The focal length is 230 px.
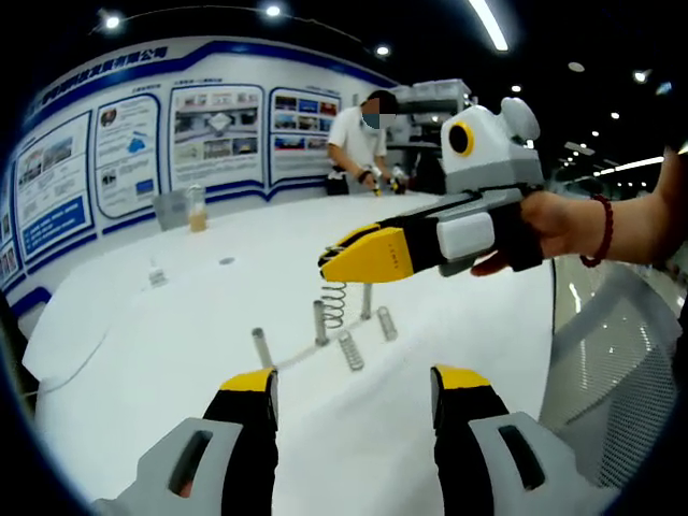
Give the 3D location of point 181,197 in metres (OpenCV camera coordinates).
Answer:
(-1.264, -0.500, 1.320)

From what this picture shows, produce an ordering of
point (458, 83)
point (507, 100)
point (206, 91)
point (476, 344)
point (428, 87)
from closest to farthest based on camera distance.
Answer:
point (507, 100) → point (476, 344) → point (206, 91) → point (458, 83) → point (428, 87)

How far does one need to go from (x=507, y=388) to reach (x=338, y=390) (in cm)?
18.4

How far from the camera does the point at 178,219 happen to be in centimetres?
132.2

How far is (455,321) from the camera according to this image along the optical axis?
0.291m

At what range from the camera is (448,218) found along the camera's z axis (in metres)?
0.110

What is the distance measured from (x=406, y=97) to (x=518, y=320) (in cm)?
273.4

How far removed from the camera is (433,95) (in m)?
1.840

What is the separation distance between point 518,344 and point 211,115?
2.410 metres

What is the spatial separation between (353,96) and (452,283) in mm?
3029

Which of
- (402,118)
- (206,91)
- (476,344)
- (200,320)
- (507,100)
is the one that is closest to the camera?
(507,100)

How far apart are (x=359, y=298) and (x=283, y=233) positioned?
0.395 m

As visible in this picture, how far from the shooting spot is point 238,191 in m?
1.979

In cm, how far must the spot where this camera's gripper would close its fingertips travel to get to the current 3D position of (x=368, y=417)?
9.6

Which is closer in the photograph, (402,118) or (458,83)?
(458,83)

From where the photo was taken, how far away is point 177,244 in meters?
0.585

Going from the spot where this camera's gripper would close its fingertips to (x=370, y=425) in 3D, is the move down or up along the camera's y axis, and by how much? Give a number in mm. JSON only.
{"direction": "down", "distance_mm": 81}

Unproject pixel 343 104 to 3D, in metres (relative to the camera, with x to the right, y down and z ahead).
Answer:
(-0.076, -2.013, 2.385)

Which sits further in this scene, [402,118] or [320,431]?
[402,118]

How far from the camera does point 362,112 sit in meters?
1.363

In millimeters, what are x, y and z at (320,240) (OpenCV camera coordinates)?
(-76, -63, 602)

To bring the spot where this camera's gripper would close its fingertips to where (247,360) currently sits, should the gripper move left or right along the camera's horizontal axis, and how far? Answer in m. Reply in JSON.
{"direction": "left", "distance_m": 0.119}

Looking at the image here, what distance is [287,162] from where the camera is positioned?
7.313ft

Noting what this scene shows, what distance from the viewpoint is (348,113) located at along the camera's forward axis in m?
1.363

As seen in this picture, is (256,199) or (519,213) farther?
(256,199)

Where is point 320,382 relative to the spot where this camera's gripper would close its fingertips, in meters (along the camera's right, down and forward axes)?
(-0.032, 0.061, 0.091)

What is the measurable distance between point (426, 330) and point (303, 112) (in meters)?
2.607
